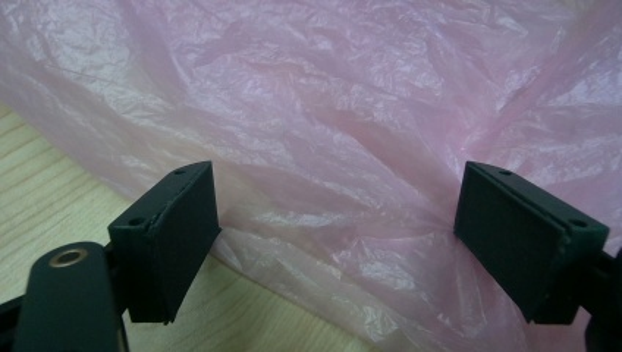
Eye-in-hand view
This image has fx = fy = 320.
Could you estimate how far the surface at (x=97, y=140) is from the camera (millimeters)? ~105 mm
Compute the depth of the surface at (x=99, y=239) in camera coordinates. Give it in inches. ~4.0 in
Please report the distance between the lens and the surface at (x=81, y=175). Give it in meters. ~0.111 m
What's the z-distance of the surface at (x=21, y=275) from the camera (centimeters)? ~9.7 cm
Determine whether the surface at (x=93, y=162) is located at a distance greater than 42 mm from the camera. yep
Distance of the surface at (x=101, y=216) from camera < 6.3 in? yep
